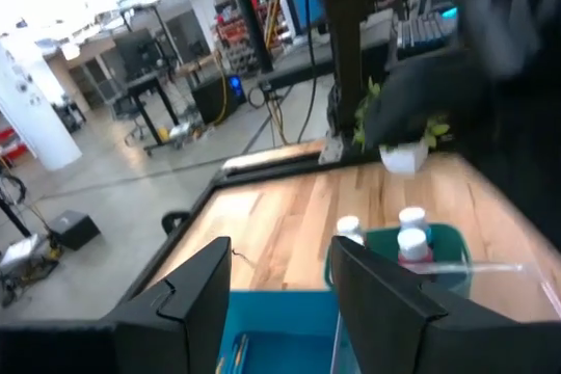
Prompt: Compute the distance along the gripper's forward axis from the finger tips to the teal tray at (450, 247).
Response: 23.2 cm.

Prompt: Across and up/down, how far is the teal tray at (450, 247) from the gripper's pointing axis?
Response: 21.0 cm to the right and 13.2 cm down.

